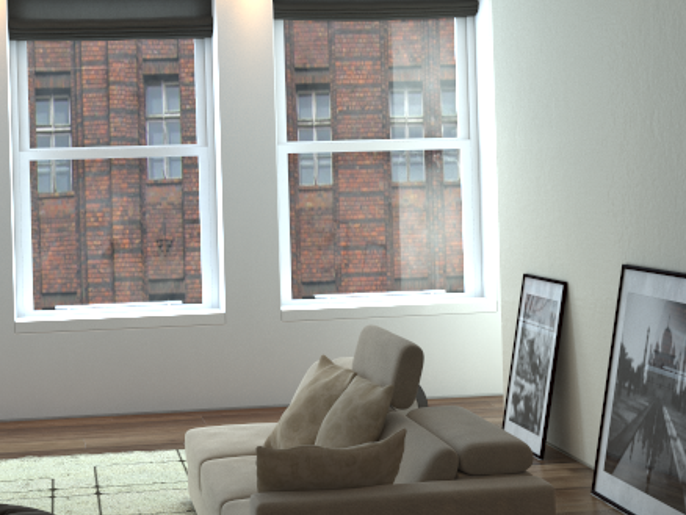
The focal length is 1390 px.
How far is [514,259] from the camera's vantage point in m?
8.76

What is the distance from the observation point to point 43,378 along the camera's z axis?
9.47m

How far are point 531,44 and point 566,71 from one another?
58cm

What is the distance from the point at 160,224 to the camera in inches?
390

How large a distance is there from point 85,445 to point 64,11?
122 inches

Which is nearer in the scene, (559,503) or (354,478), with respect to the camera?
(354,478)

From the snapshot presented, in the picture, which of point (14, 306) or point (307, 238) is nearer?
point (14, 306)

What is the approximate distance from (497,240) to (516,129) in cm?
161

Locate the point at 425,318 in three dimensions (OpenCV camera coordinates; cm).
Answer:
(58, 43, 999)

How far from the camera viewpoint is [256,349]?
9.76 m

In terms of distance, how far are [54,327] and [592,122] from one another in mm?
4070

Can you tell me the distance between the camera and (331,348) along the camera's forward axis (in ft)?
32.4

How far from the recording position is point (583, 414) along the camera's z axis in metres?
7.76

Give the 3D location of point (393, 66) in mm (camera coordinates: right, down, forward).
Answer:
(375, -1411, 10224)

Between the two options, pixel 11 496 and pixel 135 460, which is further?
pixel 135 460

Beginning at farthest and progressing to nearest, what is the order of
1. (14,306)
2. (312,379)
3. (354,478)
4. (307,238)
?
(307,238) > (14,306) > (312,379) > (354,478)

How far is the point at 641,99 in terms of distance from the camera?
22.3ft

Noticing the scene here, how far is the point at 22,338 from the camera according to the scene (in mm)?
9429

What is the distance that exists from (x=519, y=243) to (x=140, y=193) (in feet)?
9.27

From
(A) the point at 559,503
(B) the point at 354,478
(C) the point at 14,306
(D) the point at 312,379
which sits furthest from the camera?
(C) the point at 14,306

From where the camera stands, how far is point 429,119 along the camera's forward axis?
10304 mm

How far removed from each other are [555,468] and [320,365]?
1.89 metres

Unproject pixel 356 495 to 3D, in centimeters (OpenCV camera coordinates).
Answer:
(4, 77, 459)
